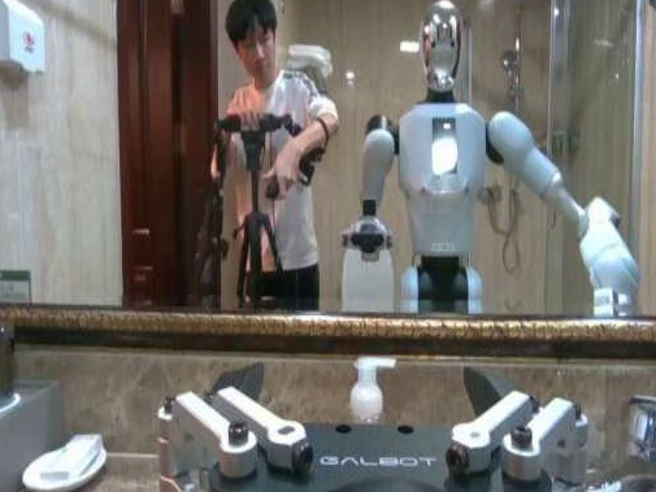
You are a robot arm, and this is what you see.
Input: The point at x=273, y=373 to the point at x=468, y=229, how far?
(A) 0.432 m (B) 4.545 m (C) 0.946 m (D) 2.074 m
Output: (A)
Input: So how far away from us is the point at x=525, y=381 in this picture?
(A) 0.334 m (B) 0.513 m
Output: (B)
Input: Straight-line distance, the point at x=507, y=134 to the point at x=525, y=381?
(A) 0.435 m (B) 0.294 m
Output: (A)
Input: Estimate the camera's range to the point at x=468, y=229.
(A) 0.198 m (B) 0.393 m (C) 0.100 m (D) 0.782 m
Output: (D)
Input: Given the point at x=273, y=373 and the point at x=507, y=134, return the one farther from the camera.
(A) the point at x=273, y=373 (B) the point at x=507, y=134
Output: (B)
